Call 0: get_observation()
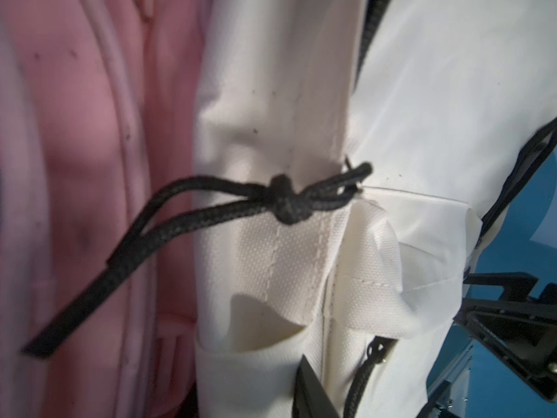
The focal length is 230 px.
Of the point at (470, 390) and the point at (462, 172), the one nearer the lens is the point at (462, 172).
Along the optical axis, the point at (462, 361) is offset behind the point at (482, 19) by 41.6 centimeters.
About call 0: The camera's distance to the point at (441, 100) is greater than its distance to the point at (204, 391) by 6.9 centimeters.
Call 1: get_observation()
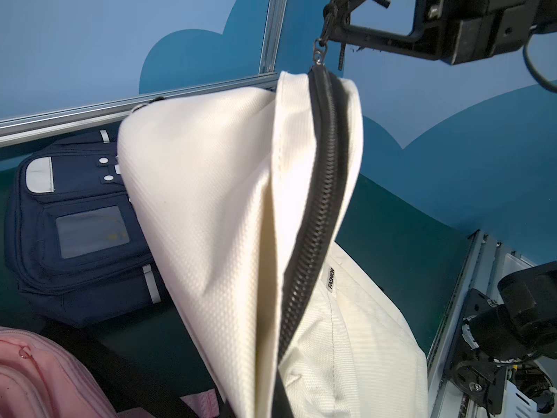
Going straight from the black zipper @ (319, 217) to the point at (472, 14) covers 15.5 centimeters.
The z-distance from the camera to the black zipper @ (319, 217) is 8.7 centimeters.
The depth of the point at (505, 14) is 14.1 centimeters.
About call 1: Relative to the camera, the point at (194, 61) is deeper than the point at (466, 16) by 43.4 centimeters.
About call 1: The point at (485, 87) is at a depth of 49.3 centimeters.
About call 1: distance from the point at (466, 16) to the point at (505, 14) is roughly 1.7 centimeters
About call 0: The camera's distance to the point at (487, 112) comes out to 17.3 centimeters.
